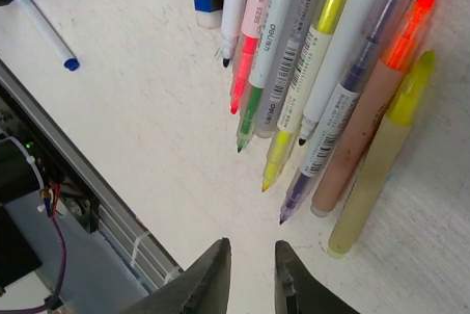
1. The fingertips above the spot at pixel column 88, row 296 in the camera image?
yes
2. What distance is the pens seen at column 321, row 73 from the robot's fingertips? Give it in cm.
7.2 cm
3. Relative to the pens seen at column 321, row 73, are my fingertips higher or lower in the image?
lower
